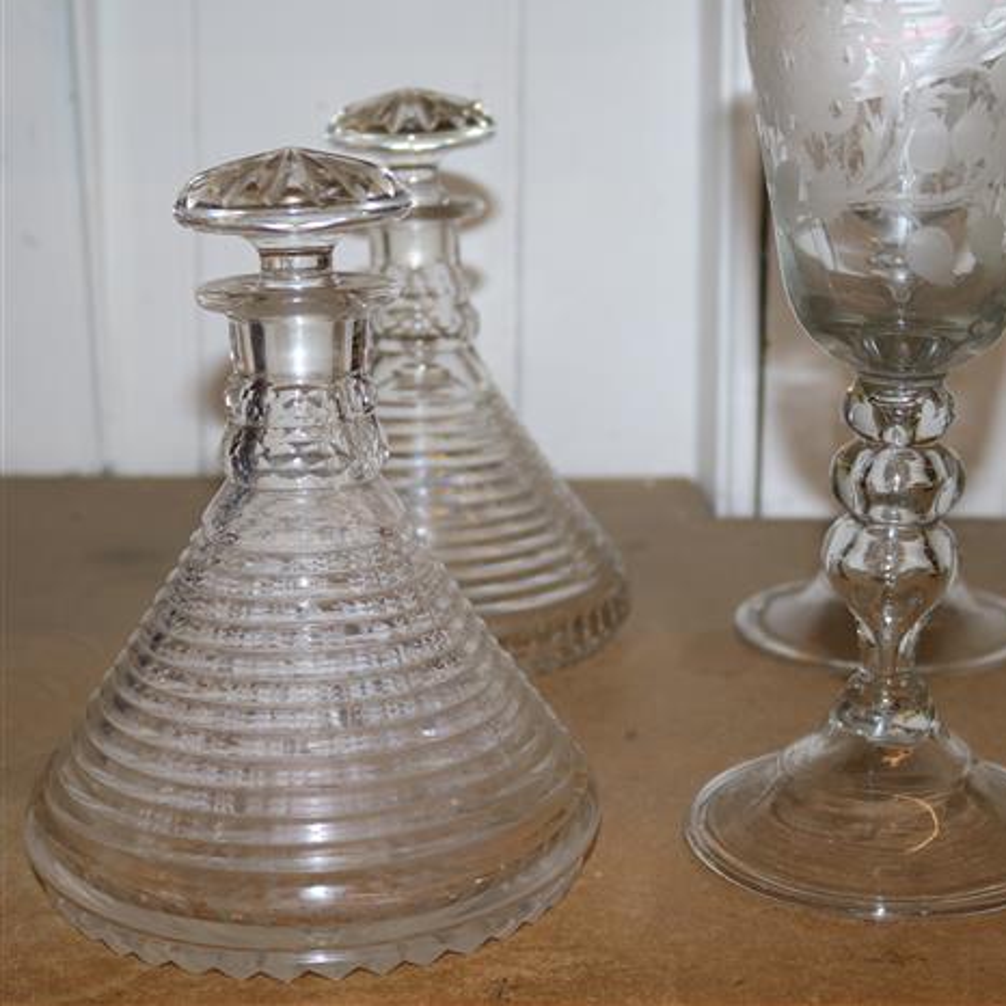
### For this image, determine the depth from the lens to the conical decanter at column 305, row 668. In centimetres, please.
~71.8 cm

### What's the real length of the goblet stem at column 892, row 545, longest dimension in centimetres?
~9.6 cm

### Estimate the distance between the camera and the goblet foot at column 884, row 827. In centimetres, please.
~77.9 cm

